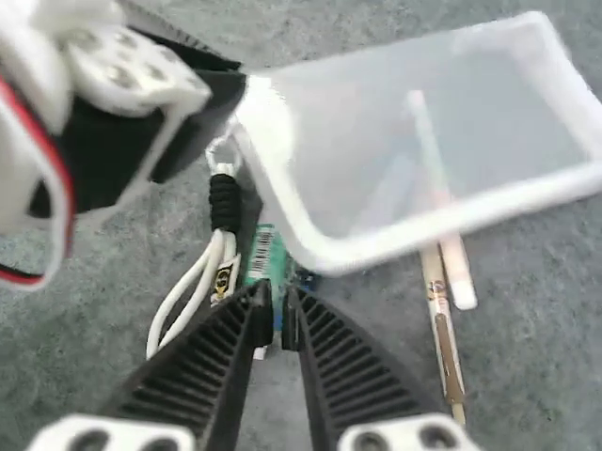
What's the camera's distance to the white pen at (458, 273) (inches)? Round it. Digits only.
10
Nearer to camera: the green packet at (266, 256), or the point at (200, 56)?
point at (200, 56)
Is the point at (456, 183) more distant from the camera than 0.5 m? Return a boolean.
False
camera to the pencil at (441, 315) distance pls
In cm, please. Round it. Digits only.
24
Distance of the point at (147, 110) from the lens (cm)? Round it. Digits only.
10
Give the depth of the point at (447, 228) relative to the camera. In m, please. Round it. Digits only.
0.25
